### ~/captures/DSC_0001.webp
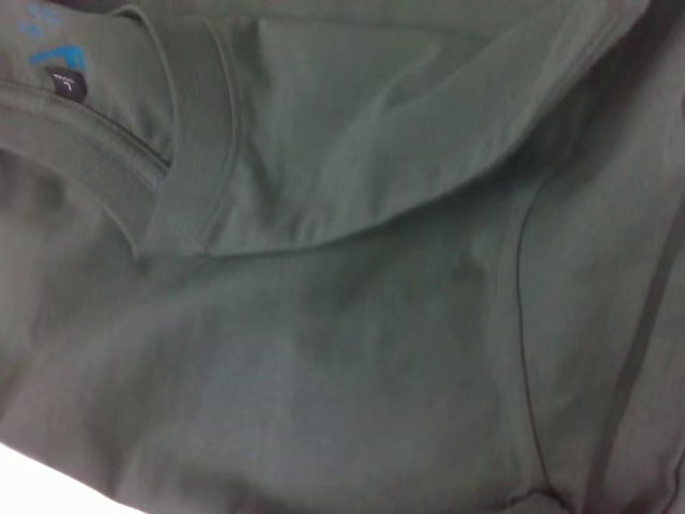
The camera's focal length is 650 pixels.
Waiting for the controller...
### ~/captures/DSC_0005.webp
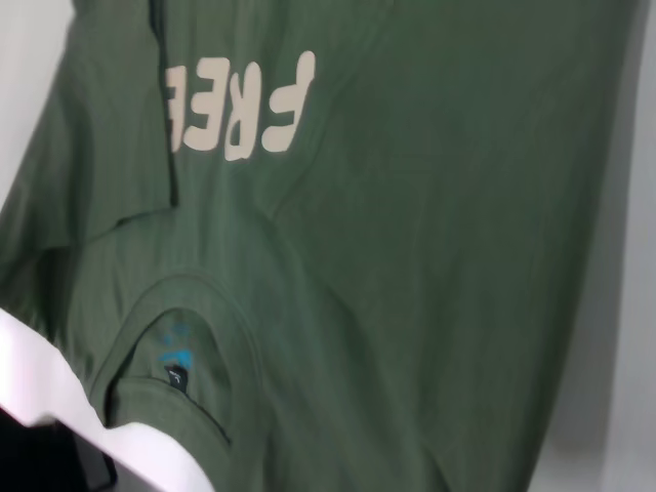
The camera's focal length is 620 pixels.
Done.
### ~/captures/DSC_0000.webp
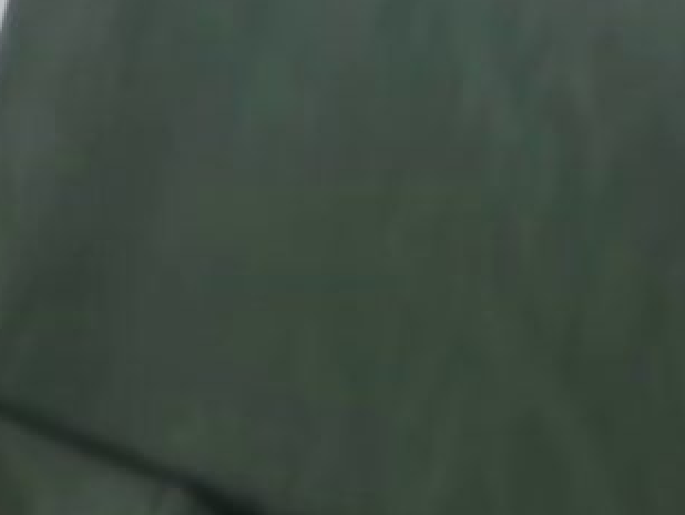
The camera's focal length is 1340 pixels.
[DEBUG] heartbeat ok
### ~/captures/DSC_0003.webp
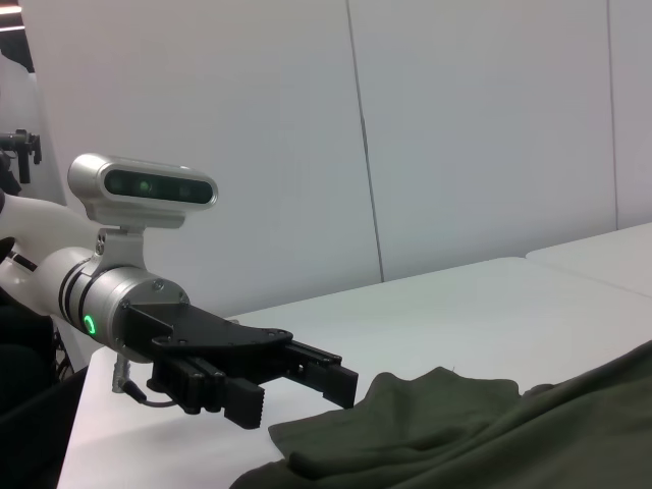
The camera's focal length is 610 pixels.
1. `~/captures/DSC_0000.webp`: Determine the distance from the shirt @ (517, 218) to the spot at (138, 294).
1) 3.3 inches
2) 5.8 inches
2)
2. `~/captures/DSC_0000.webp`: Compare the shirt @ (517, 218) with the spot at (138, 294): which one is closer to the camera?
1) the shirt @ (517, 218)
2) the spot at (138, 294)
1)
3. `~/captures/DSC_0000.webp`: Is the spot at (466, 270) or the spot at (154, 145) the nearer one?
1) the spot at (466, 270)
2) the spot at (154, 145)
1)
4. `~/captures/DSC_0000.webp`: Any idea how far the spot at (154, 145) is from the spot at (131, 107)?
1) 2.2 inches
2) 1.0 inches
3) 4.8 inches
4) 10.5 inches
2)
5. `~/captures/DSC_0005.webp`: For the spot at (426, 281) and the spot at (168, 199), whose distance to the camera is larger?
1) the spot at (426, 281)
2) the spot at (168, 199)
2)
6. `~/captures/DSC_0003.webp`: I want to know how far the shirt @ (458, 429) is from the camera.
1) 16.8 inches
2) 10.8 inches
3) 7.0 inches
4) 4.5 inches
1)
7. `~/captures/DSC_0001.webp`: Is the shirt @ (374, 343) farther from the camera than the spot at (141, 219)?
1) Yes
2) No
2)
